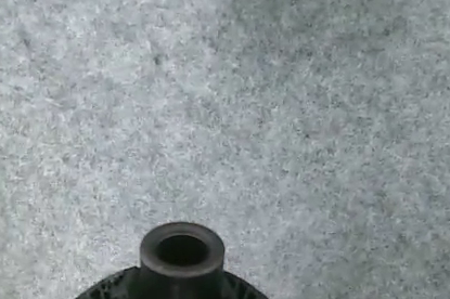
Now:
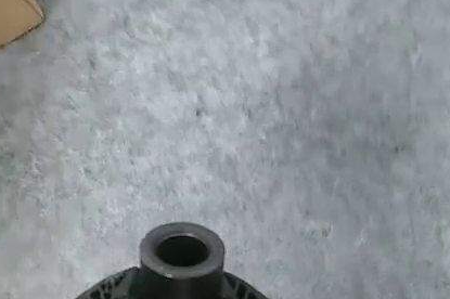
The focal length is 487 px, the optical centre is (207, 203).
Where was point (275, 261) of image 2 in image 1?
[288, 195]
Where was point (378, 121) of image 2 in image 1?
[359, 5]
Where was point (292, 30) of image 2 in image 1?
out of view
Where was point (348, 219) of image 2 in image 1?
[352, 128]
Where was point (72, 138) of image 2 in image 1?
[37, 131]
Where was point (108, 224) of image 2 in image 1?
[107, 208]
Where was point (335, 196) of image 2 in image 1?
[332, 107]
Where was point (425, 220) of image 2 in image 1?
[437, 103]
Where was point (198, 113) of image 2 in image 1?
[157, 61]
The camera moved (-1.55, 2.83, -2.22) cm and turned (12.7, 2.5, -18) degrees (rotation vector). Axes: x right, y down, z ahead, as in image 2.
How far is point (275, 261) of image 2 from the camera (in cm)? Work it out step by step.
Match in image 1: (288, 195)
Lens distortion: small
With the camera's turn undone = (288, 195) rotated by (-12.7, -2.5, 18) degrees = (250, 325)
Disparity in y = 325 − 261 = 64 px
Pixels from centre = 325 − 203 = 122 px
Depth = (focal length × move down − pixels from centre × move ahead) / disparity = (487 × 2.83 − 122 × (-2.22)) / 64 = (1378.21 − (-270.84)) / 64 = 1649.05 / 64 = 25.8 cm
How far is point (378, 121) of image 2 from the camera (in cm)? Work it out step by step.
Match in image 1: (359, 5)
Lens distortion: small
With the camera's turn undone = (359, 5) rotated by (-12.7, -2.5, 18) degrees = (363, 171)
Disparity in y = 171 − 121 = 50 px
Pixels from centre = 171 − 203 = -32 px
Depth = (focal length × move down − pixels from centre × move ahead) / disparity = (487 × 2.83 − (-32) × (-2.22)) / 50 = (1378.21 − 71.04) / 50 = 1307.17 / 50 = 26.1 cm
